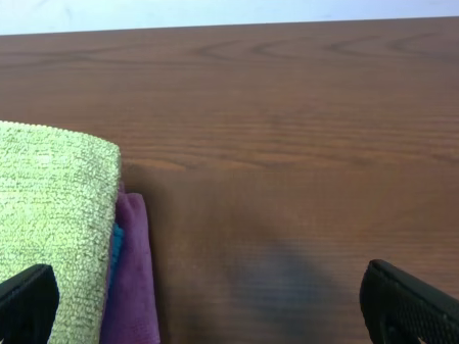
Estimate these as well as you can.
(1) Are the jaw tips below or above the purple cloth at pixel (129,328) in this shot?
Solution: Above.
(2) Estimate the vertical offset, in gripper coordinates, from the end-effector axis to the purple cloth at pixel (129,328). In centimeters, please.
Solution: 10.6 cm down.
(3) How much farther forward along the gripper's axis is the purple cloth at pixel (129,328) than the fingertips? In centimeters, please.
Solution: 6.3 cm forward.
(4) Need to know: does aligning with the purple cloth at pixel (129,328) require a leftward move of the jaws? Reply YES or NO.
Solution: YES.
